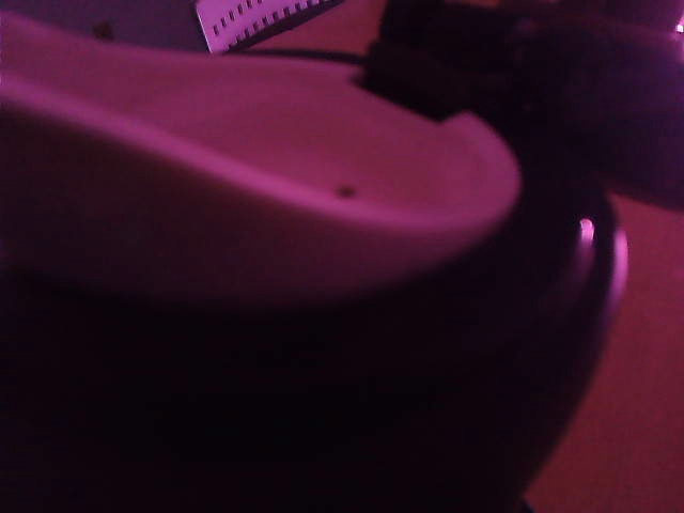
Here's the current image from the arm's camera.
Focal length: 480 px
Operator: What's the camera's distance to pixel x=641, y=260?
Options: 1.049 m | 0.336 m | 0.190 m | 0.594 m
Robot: 0.336 m
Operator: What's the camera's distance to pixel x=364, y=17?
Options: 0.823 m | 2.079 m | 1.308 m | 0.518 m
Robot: 0.823 m
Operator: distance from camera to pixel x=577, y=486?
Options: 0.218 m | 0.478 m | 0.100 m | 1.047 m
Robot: 0.218 m
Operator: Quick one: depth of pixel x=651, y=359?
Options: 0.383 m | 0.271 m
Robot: 0.271 m
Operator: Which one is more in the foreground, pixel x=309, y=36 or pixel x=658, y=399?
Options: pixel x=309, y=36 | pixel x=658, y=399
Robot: pixel x=658, y=399
